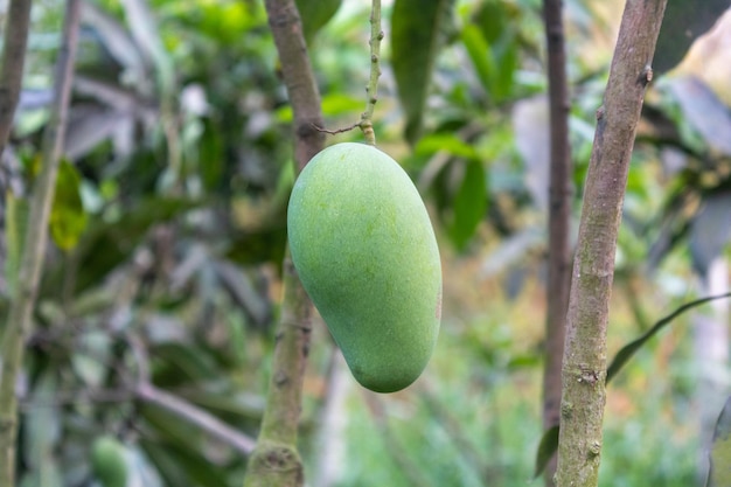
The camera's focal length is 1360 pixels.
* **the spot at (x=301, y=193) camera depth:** 72.0 cm
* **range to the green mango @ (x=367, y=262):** 70.5 cm
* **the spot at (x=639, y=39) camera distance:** 68.2 cm
